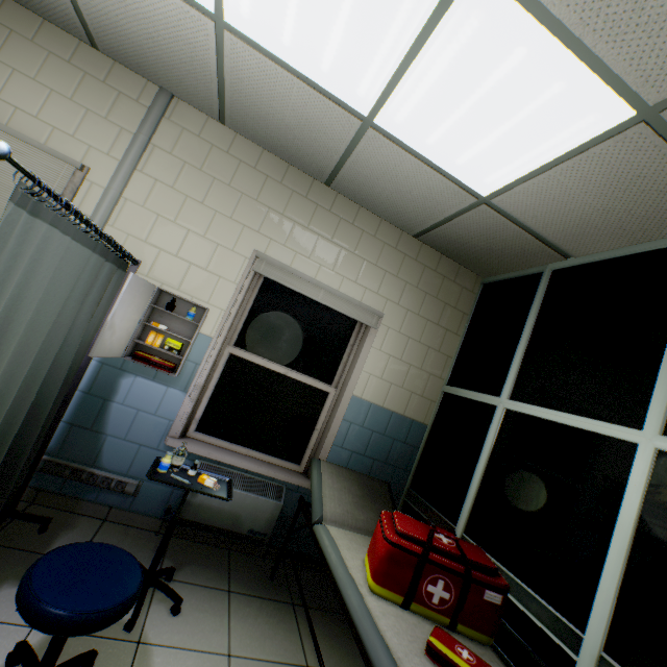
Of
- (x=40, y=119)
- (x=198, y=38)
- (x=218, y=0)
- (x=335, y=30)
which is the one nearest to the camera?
(x=335, y=30)

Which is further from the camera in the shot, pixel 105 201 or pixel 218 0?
pixel 105 201

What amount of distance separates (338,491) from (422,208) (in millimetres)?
2434

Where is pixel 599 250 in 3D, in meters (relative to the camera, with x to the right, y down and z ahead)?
(1.96, -0.61, 2.46)

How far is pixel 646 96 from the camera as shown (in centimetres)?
142

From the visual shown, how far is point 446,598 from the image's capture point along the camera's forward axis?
1692 mm

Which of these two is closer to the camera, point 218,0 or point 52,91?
point 218,0

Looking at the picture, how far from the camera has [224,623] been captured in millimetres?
2102

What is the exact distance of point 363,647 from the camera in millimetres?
1480

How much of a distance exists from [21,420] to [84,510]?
130cm

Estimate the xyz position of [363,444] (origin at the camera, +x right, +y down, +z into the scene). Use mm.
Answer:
(288, 1075, 3230)

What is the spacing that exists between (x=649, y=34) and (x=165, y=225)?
116 inches

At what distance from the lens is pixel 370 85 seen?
1.91 meters

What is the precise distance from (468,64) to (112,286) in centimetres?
233

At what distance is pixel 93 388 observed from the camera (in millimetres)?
2568

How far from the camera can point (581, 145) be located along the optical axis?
1761 millimetres

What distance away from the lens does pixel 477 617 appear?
5.51ft

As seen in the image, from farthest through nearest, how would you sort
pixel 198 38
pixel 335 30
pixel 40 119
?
pixel 40 119 → pixel 198 38 → pixel 335 30

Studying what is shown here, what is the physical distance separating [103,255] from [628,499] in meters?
3.06

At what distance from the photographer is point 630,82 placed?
1.40 meters

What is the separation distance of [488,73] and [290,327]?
2.31m

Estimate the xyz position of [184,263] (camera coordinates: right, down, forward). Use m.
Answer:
(-1.23, -0.58, 2.76)
